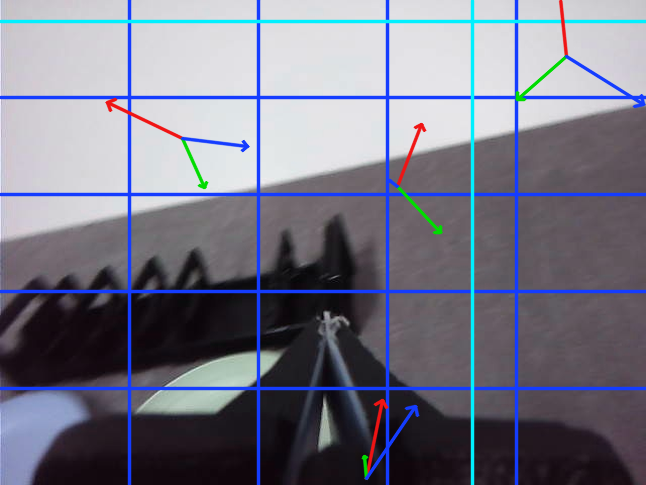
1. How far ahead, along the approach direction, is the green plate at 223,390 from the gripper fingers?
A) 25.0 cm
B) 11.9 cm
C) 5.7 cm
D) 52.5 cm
A)
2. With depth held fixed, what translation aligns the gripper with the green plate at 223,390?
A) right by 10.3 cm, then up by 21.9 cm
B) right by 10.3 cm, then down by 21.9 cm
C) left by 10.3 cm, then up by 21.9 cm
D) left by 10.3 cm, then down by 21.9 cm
D)
